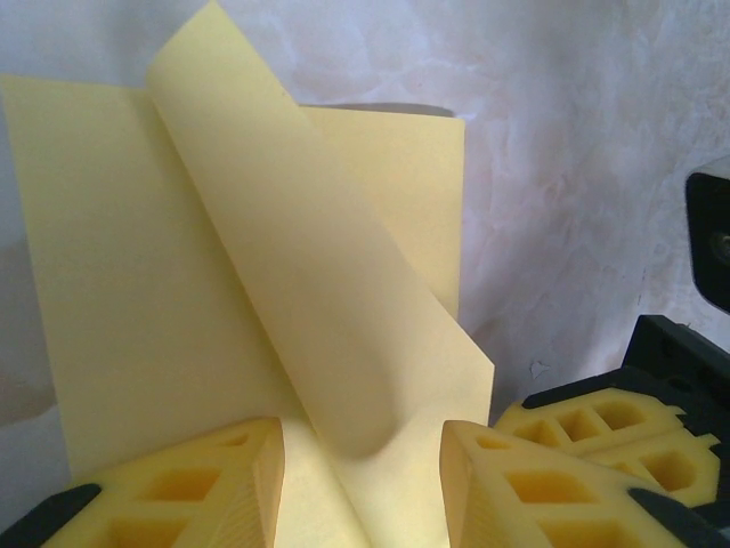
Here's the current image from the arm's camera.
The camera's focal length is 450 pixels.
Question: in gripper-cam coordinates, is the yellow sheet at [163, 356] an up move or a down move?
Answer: Up.

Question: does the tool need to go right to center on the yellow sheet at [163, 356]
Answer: Nope.

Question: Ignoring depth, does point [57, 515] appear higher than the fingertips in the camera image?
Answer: Nope.

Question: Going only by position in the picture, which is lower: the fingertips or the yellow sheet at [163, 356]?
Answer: The fingertips.

